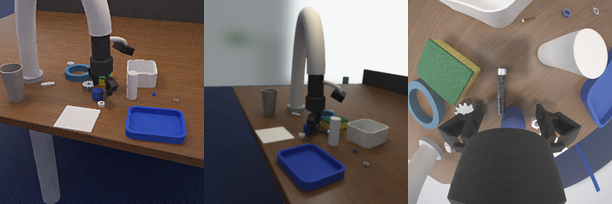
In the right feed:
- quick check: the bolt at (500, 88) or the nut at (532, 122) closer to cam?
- Closer: the bolt
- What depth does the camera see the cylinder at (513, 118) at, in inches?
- The depth is 5.0 inches.
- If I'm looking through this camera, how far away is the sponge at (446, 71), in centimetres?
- Maybe 10.0 centimetres.
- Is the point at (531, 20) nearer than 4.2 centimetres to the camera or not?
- No.
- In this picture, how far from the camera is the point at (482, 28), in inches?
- Somewhere near 4.2 inches.
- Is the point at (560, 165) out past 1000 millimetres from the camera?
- Yes.
